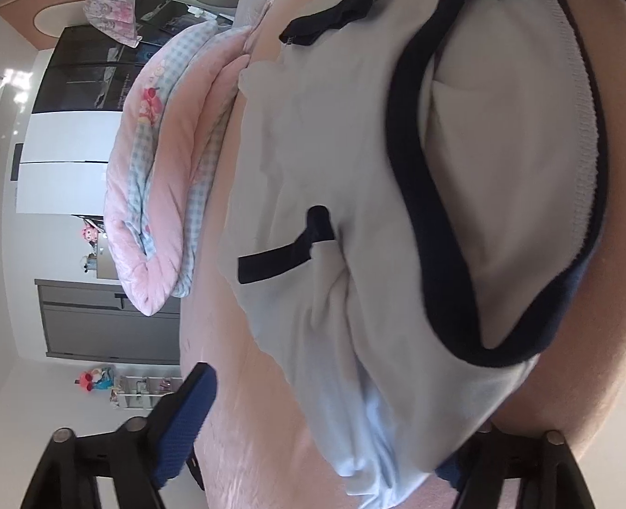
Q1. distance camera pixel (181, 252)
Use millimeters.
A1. Its depth is about 810 millimeters.

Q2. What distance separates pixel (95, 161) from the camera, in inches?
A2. Maybe 69 inches.

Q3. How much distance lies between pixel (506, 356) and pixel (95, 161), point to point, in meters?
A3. It comes to 2.61 meters.

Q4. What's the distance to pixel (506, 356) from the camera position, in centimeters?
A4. The depth is 6 centimeters.

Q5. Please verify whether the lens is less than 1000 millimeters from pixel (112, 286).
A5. No.

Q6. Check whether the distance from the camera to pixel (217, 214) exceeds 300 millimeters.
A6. Yes.

